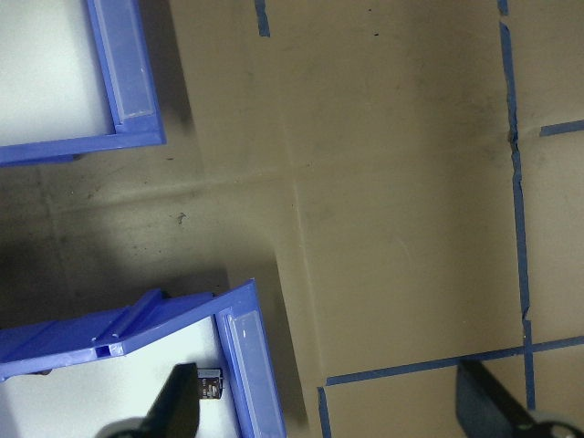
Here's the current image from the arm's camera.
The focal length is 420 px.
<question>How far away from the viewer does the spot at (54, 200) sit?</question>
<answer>430 millimeters</answer>
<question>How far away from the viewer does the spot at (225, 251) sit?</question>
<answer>445 millimeters</answer>
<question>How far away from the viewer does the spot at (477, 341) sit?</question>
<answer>471 millimeters</answer>
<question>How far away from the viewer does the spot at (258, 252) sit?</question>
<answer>446 millimeters</answer>
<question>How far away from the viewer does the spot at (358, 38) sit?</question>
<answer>416 millimeters</answer>
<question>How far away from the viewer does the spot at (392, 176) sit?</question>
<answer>438 millimeters</answer>
